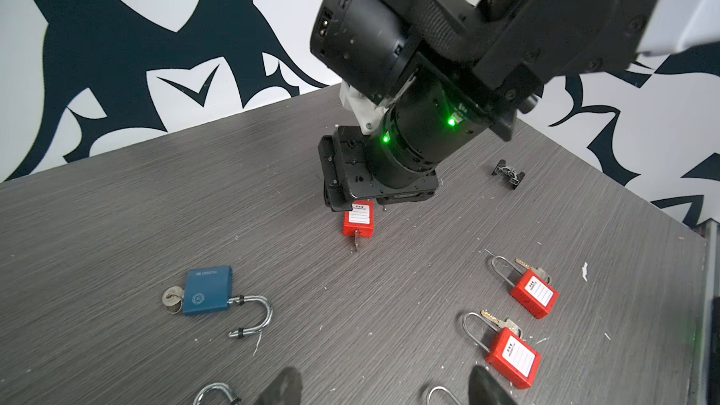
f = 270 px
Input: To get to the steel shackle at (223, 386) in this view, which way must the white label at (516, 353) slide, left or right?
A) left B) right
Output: A
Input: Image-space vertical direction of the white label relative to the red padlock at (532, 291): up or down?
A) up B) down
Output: B
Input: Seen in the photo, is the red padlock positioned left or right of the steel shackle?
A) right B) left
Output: A
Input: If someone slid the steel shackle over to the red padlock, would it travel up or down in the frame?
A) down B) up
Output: B
